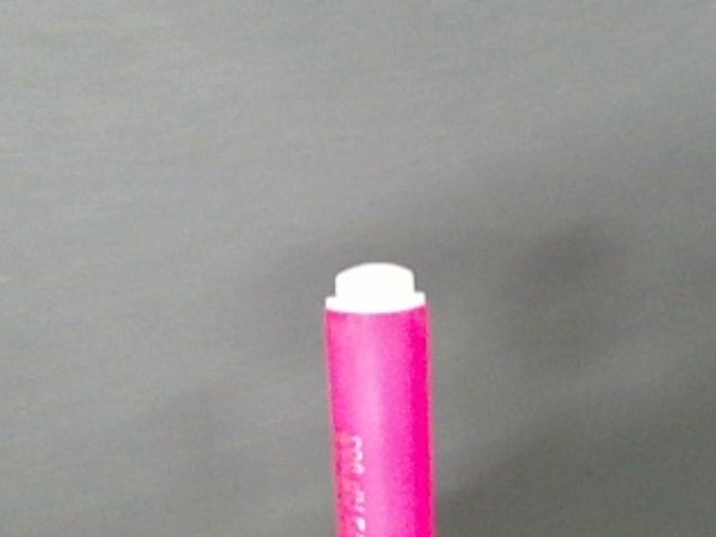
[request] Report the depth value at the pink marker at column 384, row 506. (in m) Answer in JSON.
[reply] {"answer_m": 0.130}
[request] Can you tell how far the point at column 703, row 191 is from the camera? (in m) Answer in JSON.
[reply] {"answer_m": 0.219}
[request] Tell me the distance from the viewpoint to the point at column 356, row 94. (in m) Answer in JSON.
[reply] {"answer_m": 0.218}
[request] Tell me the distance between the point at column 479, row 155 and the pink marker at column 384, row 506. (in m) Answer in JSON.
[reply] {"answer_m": 0.112}
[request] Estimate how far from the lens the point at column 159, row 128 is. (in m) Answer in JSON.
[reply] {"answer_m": 0.219}
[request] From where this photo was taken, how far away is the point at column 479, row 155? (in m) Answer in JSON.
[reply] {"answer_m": 0.219}
